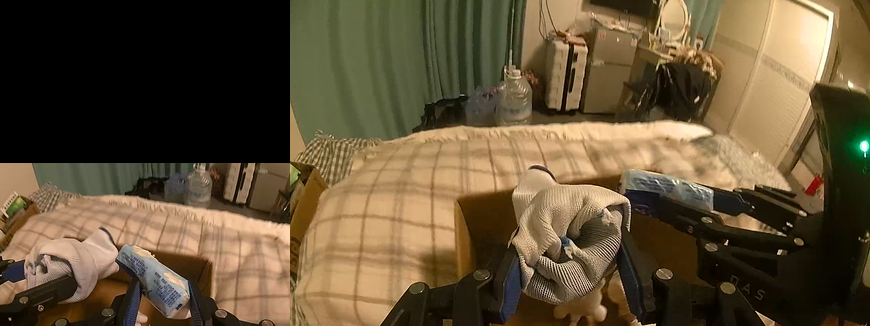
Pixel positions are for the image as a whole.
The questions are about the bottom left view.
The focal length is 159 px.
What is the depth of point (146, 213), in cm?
41.0
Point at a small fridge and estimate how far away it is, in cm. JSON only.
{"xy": [273, 177], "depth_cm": 133.4}
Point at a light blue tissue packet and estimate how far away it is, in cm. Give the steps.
Location: (154, 280)
Edge pixels: (143, 294), (169, 268)
Size in the image = sqrt((169 - 143)^2 + (294 - 268)^2) = 37 px
Physical size ≈ 2.7 cm
Distance = focal length * physical size / size in the image = 159 * 2.7 / 37 = 11.6 cm
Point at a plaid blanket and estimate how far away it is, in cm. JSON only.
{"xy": [241, 249], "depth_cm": 30.7}
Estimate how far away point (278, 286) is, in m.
0.204
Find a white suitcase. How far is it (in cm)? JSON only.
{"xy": [239, 177], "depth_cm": 146.3}
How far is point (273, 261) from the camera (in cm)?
25.7
